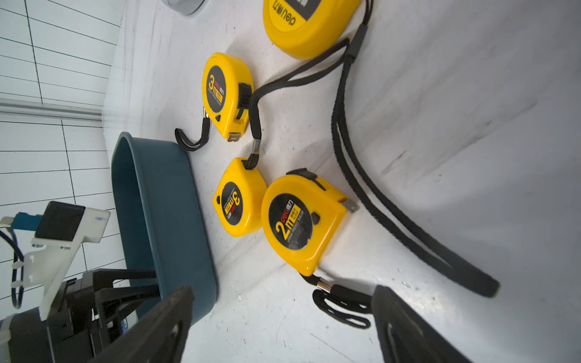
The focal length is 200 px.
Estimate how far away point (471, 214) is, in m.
0.093
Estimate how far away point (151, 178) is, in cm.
22.7
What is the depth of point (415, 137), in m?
0.104
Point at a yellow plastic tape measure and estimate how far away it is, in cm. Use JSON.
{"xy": [305, 25], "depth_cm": 10.9}
